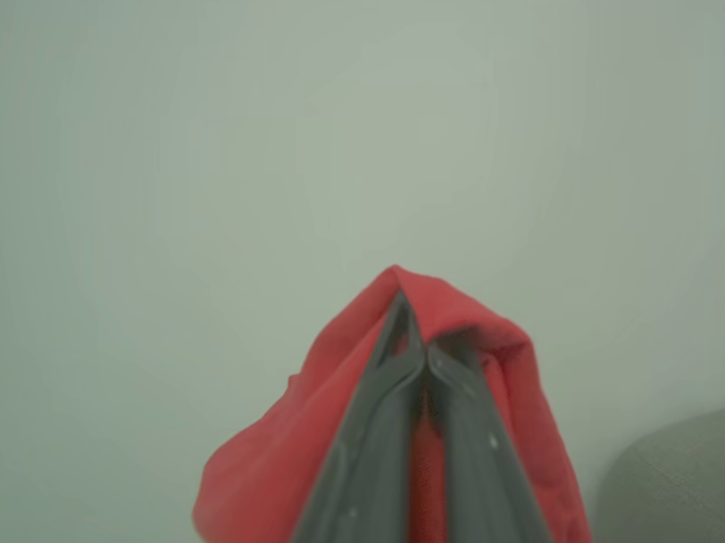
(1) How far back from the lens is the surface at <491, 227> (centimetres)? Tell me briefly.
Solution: The camera sees the surface at <491, 227> at a depth of 58.1 cm.
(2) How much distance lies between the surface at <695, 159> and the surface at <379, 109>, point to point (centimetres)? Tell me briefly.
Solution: From the surface at <695, 159> to the surface at <379, 109> it is 49.0 cm.
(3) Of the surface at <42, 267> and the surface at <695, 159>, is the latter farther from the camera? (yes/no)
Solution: Yes
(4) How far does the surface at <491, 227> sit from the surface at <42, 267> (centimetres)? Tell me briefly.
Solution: The straight-line distance between the surface at <42, 267> and the surface at <491, 227> is 53.5 cm.
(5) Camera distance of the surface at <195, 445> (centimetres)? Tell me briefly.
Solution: Relative to the camera, the surface at <195, 445> sits at a depth of 56.9 cm.
